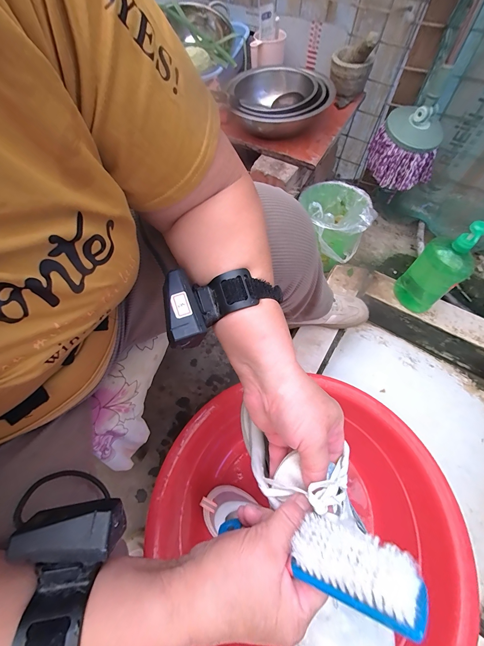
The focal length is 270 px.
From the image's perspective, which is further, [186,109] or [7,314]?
[186,109]

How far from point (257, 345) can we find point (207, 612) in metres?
0.18

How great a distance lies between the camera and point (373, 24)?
2.495ft

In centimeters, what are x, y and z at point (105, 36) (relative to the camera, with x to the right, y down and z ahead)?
(-7.1, -14.8, 14.2)

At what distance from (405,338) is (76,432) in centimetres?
86.4

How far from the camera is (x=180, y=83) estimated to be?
0.19m

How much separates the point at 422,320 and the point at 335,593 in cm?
74.4

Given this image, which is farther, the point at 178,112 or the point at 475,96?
the point at 475,96

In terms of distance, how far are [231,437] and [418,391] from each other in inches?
21.97

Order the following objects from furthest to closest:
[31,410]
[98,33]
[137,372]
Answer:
[137,372], [31,410], [98,33]

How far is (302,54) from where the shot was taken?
0.90m

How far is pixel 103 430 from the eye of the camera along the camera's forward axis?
40.7 centimetres

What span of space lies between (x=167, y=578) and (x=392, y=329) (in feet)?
2.77

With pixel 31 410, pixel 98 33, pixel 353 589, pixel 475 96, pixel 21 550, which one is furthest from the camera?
pixel 475 96

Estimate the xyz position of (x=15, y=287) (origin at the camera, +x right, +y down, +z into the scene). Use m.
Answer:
(-0.137, -0.022, 0.166)

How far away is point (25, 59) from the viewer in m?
0.12

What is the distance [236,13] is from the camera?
817 millimetres

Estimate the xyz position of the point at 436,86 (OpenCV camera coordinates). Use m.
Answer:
(0.519, -0.630, 0.731)

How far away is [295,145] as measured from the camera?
29.27 inches

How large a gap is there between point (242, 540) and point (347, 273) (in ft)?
2.49

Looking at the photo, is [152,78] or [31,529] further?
[31,529]

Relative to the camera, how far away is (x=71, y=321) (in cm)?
20.8

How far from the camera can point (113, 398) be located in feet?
1.38
